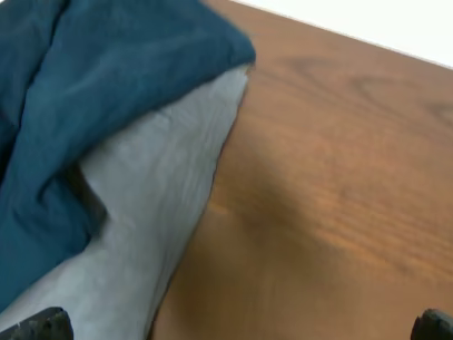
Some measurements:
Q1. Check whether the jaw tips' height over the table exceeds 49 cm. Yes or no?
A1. no

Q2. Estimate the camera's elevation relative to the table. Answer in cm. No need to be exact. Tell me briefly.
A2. It's 33 cm up.

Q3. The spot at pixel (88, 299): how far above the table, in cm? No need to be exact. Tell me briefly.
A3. It's 4 cm up.

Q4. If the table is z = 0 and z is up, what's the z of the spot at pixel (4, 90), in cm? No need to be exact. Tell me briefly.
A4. It's 11 cm up.

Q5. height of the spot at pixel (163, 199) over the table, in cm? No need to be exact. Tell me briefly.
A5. It's 4 cm up.

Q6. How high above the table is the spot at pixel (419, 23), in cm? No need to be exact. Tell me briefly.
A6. It's 4 cm up.

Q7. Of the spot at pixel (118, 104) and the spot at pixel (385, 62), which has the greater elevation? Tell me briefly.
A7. It's the spot at pixel (118, 104).

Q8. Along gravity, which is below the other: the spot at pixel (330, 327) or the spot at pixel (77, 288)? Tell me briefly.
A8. The spot at pixel (330, 327) is lower.

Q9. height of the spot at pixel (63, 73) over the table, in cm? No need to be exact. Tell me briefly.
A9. It's 10 cm up.

